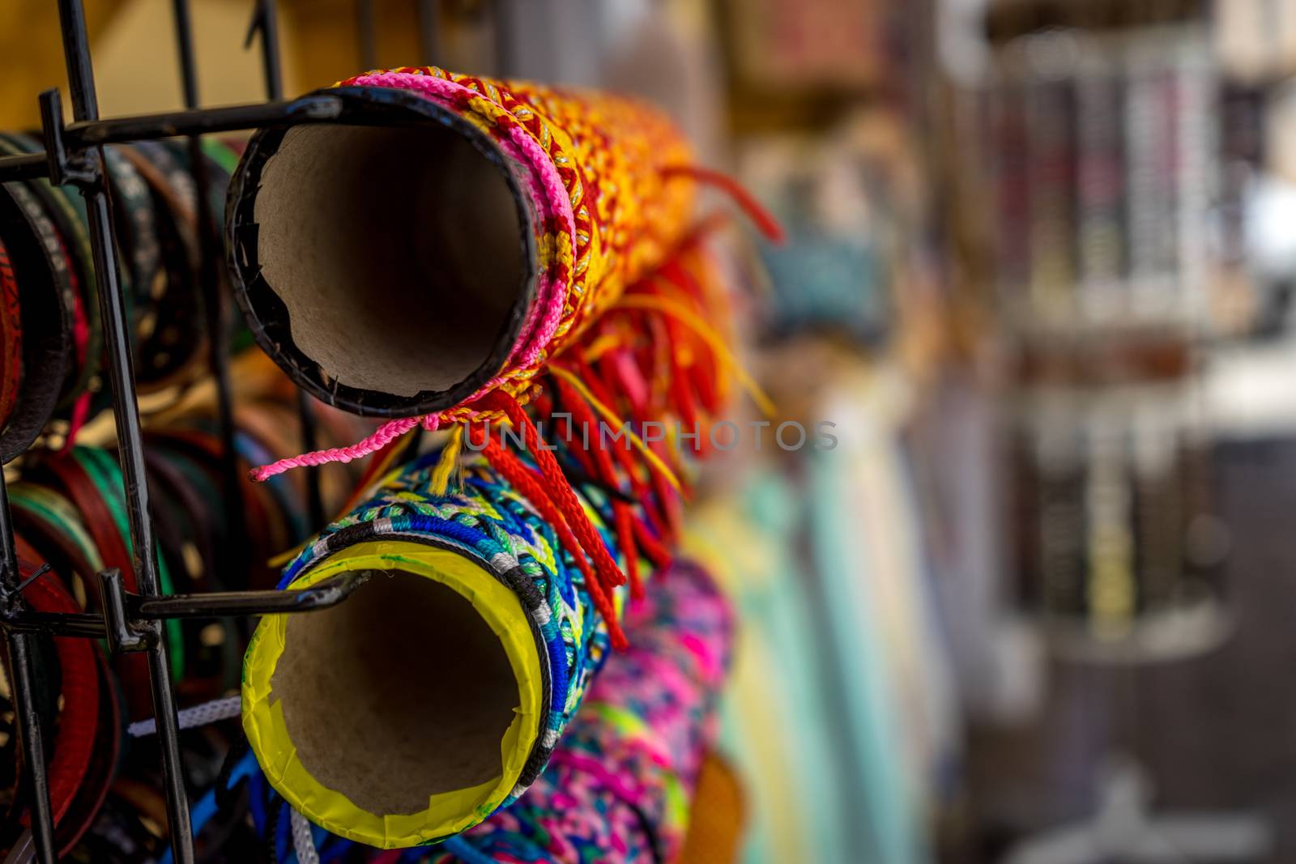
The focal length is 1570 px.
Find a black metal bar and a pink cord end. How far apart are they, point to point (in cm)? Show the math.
Black metal bar: at (202, 122), depth ≈ 29.2 cm
Pink cord end: at (345, 453), depth ≈ 30.7 cm
Difference in the image plane ≈ 6.6 cm
Depth difference = 30.7 - 29.2 = 1.5 cm
Distance = √(difference in the image plane² + depth difference²) = √(6.6² + 1.5²) = 6.8 cm
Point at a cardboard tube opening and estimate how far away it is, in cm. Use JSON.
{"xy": [392, 254], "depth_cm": 34.6}
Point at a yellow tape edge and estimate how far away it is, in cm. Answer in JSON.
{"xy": [440, 805], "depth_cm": 31.2}
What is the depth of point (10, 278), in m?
0.32
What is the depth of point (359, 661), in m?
0.34
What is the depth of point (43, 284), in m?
0.32
